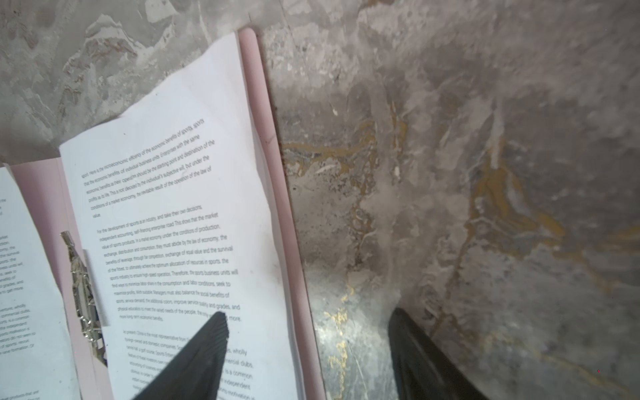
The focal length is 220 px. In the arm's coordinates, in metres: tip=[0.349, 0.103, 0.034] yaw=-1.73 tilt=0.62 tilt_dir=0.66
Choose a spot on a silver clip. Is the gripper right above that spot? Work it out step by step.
Silver clip: pixel (83, 293)
Where the gripper would land: (320, 302)
Gap right in the picture ≈ -0.236 m
Gap up in the picture ≈ -0.042 m (as if seen from straight overhead; perspective puts the point's pixel above the landing spot)
Picture right, in the arm's axes = (cos(yaw), sin(yaw)) = (cos(-1.73), sin(-1.73)) = (-0.159, -0.987)
Picture up, in the arm's axes = (-sin(yaw), cos(yaw)) = (0.987, -0.159)
Move = gap right × picture right + gap up × picture up = -0.236 × (-0.159, -0.987) + (-0.042) × (0.987, -0.159) = (-0.004, 0.240) m
Goal = tip + move = (0.349, 0.103) + (-0.004, 0.240) = (0.345, 0.343) m
Distance to move = √((-0.004)² + 0.240²) = 0.240 m
Lined up (within 0.02 m)? 0.240 ≥ 0.02, so no
